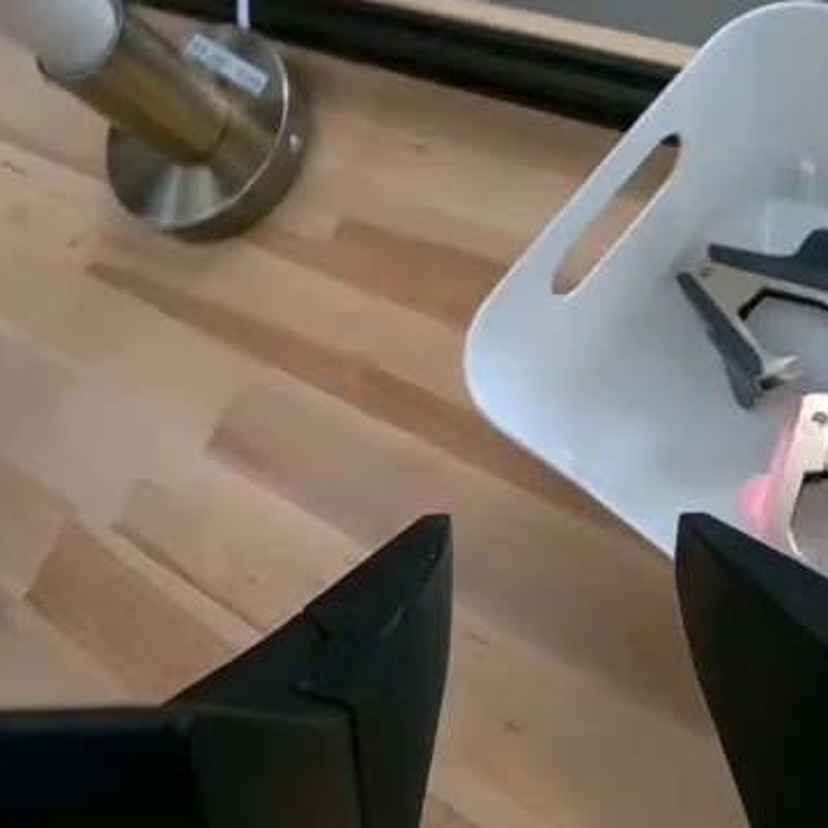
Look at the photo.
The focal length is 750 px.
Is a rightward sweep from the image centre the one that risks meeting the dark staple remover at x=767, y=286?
Yes

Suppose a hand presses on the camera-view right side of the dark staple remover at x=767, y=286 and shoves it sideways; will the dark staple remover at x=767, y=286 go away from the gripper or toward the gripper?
Toward the gripper

